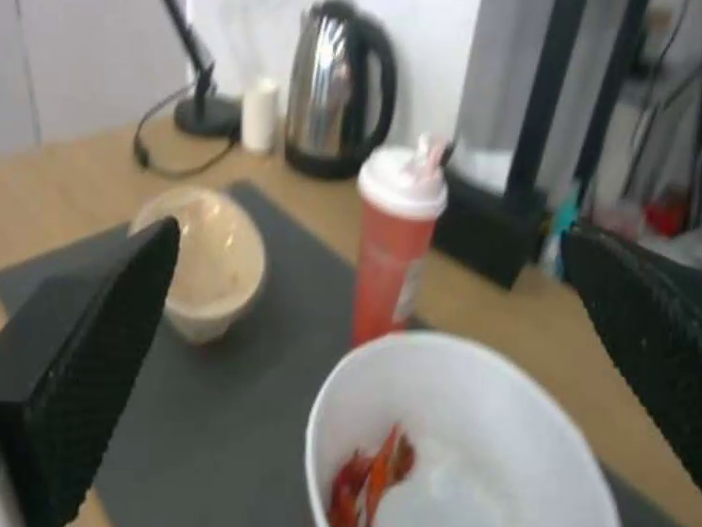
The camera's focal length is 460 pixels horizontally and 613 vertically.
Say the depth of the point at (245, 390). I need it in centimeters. ~49.6 centimeters
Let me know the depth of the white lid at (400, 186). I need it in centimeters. ~43.2 centimeters
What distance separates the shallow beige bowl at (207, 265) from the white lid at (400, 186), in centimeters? ~29.1 centimeters
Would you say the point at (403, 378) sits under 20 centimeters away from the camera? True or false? false
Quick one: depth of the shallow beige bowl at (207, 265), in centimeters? ~59.5 centimeters
